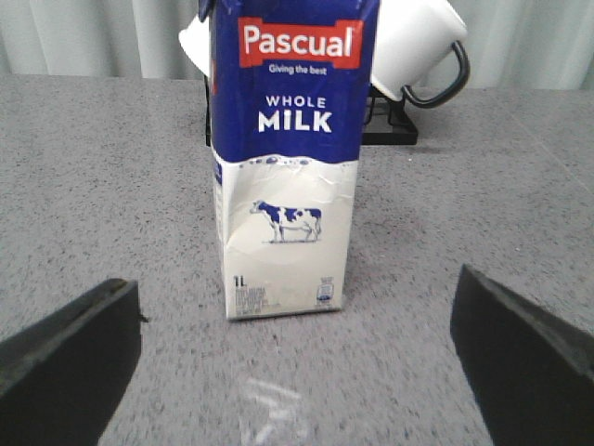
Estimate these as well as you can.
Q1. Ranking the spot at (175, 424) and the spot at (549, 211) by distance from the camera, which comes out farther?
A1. the spot at (549, 211)

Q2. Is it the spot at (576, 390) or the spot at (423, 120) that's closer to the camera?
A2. the spot at (576, 390)

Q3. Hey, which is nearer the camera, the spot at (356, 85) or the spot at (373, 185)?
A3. the spot at (356, 85)

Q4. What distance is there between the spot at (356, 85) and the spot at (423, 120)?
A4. about 37 centimetres

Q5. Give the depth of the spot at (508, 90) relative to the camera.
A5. about 64 centimetres

